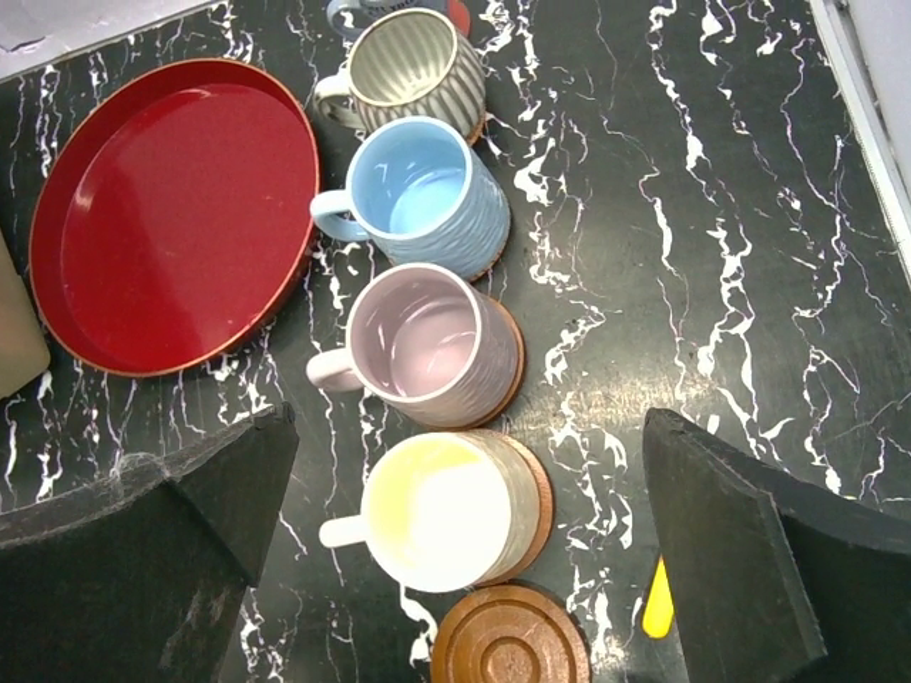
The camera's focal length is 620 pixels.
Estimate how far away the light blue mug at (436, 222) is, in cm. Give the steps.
True size ~ 12.4 cm
Edges: (357, 151), (487, 268)
Apparent size = sqrt((487 - 357)**2 + (268 - 151)**2) = 175 px
Distance = focal length * true size / apparent size = 620 * 12.4 / 175 = 43.9 cm
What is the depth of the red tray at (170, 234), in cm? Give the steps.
True size ~ 30.3 cm
Edges: (83, 359), (271, 76)
Apparent size = sqrt((271 - 83)**2 + (359 - 76)**2) = 340 px
Distance = focal length * true size / apparent size = 620 * 30.3 / 340 = 55.3 cm
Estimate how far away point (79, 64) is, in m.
0.651
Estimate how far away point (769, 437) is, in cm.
41.3
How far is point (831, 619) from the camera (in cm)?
6.8
